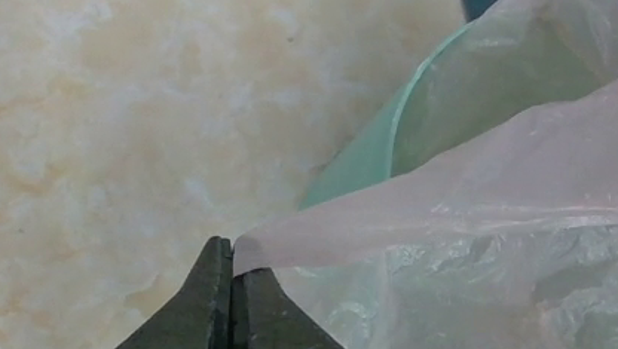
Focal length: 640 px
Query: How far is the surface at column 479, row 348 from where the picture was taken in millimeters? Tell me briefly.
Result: Roughly 178 mm.
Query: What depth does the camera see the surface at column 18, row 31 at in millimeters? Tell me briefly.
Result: 421 mm or so.
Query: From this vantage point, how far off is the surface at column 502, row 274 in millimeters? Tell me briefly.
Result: 178 mm.
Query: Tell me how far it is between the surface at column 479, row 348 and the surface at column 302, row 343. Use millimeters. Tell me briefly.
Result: Straight line: 105 mm.
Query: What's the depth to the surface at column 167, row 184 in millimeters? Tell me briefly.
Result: 425 mm from the camera.
